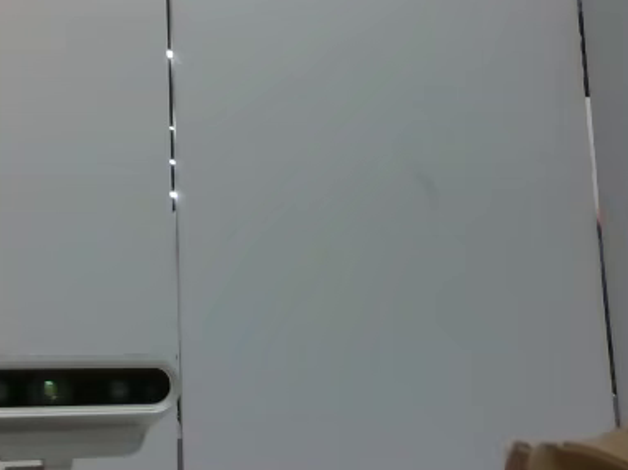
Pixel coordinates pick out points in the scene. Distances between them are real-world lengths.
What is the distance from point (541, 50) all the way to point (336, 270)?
0.300 meters

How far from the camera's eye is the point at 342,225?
3.017ft

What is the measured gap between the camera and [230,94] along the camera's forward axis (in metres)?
0.915

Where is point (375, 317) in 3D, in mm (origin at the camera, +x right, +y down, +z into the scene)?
(57, 77, 915)

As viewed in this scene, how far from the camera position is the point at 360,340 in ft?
2.987

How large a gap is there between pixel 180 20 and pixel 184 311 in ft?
0.876

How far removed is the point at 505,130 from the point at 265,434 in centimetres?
36.6

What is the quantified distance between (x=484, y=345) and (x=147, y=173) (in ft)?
1.143

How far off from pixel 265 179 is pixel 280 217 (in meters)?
0.037

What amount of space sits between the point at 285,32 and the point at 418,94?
13.9 cm

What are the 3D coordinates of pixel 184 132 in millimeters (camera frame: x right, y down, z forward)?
(-117, -93, 902)

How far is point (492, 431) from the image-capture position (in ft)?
3.018

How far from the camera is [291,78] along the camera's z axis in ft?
3.043

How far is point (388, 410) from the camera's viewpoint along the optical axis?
2.977ft

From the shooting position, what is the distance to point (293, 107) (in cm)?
92.5

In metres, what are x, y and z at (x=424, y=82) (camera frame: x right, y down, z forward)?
(0.106, -0.146, 0.950)

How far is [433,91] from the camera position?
0.950 metres

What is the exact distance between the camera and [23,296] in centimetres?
85.8
